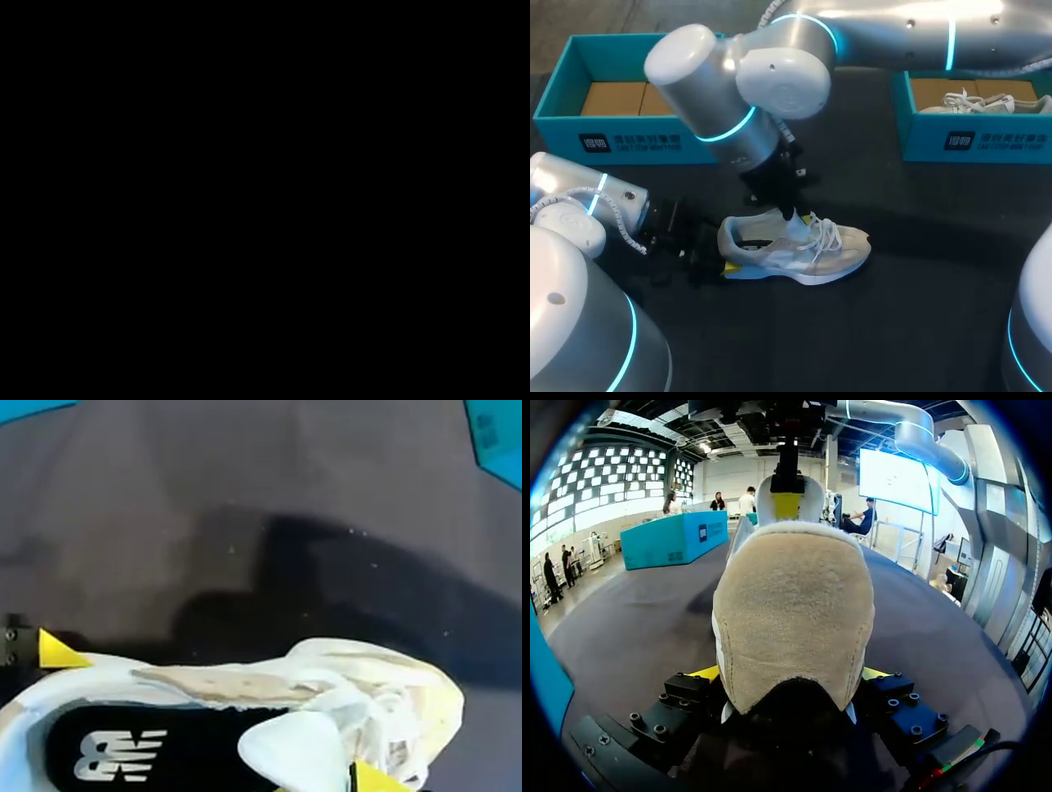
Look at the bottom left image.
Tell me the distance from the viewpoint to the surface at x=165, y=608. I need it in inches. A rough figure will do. The distance from the camera to the surface at x=165, y=608 is 8 inches.
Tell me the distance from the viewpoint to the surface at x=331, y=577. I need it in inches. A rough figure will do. The distance from the camera to the surface at x=331, y=577 is 9 inches.
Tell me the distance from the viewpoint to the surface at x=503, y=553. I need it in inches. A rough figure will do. The distance from the camera to the surface at x=503, y=553 is 11 inches.
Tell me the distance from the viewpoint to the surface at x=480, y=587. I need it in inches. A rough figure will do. The distance from the camera to the surface at x=480, y=587 is 10 inches.
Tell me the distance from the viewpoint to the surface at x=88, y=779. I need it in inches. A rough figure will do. The distance from the camera to the surface at x=88, y=779 is 5 inches.
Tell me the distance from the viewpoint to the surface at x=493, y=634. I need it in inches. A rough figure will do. The distance from the camera to the surface at x=493, y=634 is 10 inches.
